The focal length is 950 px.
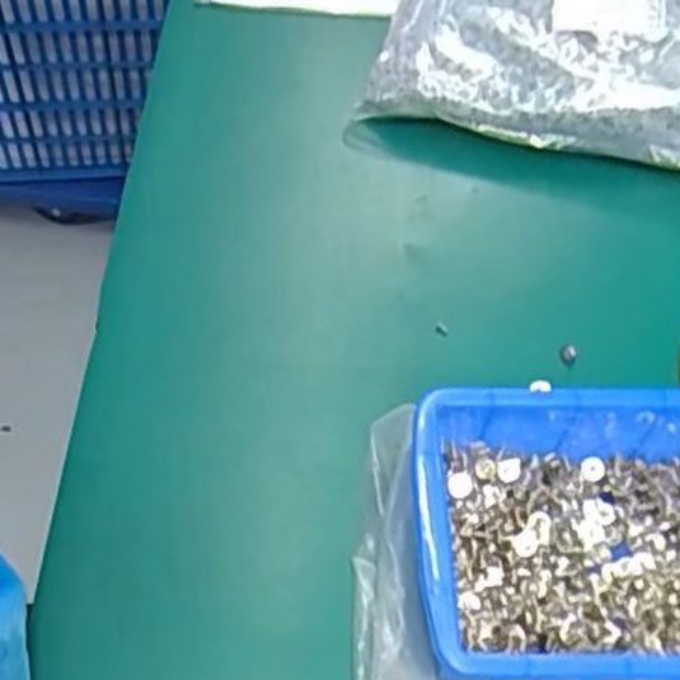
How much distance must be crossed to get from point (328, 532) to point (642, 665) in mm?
126

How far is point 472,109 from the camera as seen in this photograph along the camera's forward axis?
45.7cm

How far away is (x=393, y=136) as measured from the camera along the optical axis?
0.48m

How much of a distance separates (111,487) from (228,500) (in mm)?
47

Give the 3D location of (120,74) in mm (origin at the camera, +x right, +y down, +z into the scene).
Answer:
(-248, -299, 1047)

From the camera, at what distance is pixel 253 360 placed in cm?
40.0

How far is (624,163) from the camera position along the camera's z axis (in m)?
0.46

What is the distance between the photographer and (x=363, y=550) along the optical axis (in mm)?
358

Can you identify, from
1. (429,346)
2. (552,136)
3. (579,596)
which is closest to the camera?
(579,596)

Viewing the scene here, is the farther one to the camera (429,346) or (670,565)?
(429,346)

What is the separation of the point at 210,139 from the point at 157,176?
0.03 metres

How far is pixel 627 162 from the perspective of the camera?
46.0cm

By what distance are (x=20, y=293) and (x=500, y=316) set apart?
1104mm

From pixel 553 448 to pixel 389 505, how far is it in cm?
6.7

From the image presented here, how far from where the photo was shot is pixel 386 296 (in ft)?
1.38

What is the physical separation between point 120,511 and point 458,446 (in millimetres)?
133

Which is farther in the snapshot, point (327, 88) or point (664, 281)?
point (327, 88)

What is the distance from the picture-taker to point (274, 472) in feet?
1.26

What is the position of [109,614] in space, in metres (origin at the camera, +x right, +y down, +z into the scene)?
(-0.088, 0.104, 0.355)

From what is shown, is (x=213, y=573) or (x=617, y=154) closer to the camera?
(x=213, y=573)

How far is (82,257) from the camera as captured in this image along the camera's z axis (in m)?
1.33

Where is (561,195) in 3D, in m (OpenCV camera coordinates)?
(0.104, -0.068, 0.456)

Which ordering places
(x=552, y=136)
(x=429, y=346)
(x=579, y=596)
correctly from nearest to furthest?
1. (x=579, y=596)
2. (x=429, y=346)
3. (x=552, y=136)
